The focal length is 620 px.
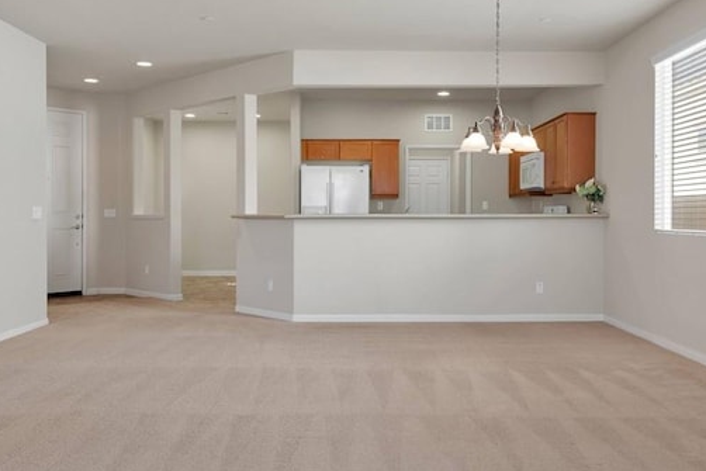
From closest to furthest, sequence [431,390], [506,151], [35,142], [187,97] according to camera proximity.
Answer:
[431,390]
[506,151]
[35,142]
[187,97]

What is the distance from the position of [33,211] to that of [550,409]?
4810 millimetres

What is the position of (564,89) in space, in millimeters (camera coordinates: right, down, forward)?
(2498, -1728, 7260)

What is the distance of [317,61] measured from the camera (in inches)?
242

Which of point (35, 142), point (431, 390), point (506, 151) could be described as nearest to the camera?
point (431, 390)

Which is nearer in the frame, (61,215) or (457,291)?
(457,291)

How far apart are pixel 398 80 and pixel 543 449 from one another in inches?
168

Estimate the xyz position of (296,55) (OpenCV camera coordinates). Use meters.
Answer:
(-0.57, -1.80, 6.14)

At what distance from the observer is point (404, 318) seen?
618 centimetres

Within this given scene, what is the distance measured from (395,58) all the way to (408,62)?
0.14 metres

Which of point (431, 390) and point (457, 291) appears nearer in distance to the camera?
point (431, 390)

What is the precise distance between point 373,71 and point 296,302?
2454mm

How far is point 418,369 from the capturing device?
4.24m

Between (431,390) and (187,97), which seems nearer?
(431,390)

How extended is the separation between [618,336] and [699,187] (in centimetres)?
150

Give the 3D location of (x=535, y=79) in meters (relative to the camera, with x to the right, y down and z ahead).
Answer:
(1.86, -1.60, 6.28)

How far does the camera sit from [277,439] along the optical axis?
2.91m

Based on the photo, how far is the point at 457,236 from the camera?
6.20 metres

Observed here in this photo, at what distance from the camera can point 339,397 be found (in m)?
3.59

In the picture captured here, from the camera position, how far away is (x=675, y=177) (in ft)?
16.1

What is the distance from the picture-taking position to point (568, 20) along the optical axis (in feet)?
17.0

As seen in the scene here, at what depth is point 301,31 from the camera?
549 cm

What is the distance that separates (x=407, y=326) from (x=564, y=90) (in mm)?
3528
